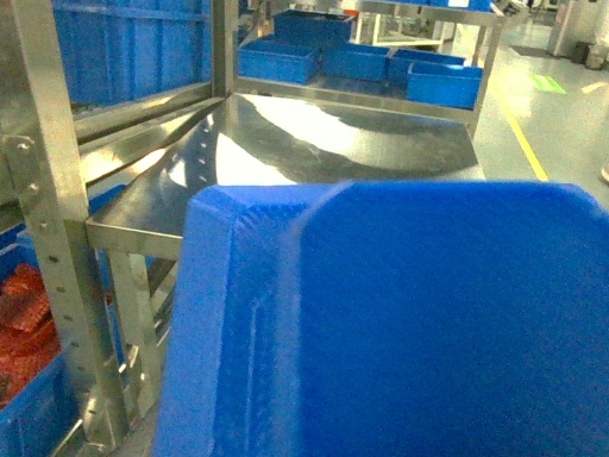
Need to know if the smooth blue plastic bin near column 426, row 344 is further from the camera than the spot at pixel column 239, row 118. no
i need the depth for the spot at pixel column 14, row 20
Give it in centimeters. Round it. 46 centimeters
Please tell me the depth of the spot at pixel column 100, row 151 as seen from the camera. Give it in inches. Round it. 26 inches
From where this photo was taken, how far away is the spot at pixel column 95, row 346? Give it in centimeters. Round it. 70 centimeters
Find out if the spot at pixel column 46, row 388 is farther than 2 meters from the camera no
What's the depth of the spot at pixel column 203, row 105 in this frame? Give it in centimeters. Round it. 103 centimeters
